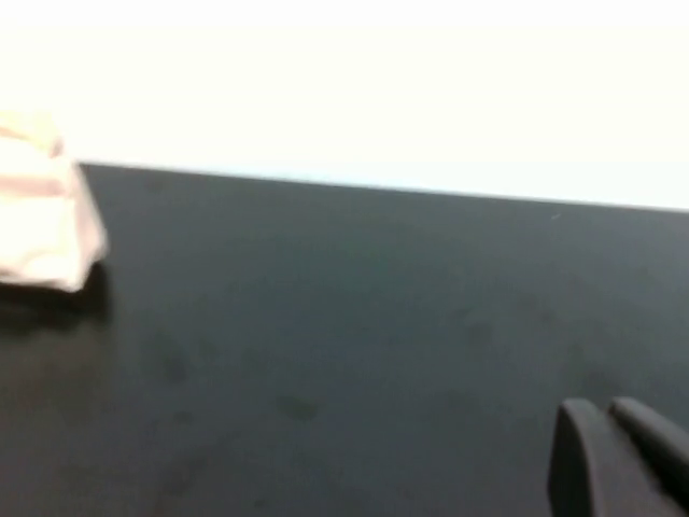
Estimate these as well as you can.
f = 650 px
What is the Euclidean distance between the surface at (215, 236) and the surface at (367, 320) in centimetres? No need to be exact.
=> The surface at (215, 236) and the surface at (367, 320) sit about 15 cm from each other.
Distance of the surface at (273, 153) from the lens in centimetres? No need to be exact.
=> In this image, the depth of the surface at (273, 153) is roughly 61 cm.
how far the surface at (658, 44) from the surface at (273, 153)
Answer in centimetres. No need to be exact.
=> As the crow flies, the surface at (658, 44) to the surface at (273, 153) is 33 cm.
